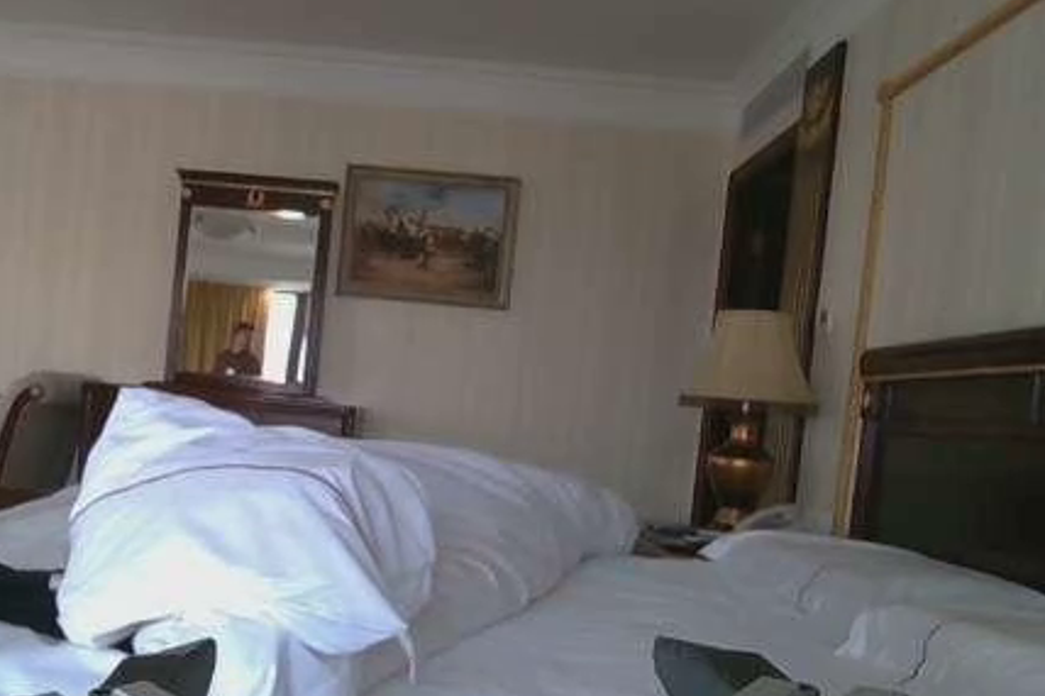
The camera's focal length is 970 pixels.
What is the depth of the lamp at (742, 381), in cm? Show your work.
Real size: about 55.6 cm
Edges: (724, 310), (768, 480)
Apparent size = sqrt((768 - 724)^2 + (480 - 310)^2) = 176 px
Depth = focal length * real size / apparent size = 970 * 55.6 / 176 = 306.4 cm
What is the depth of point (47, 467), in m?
4.045
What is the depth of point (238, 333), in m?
4.377
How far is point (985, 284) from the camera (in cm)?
218.4
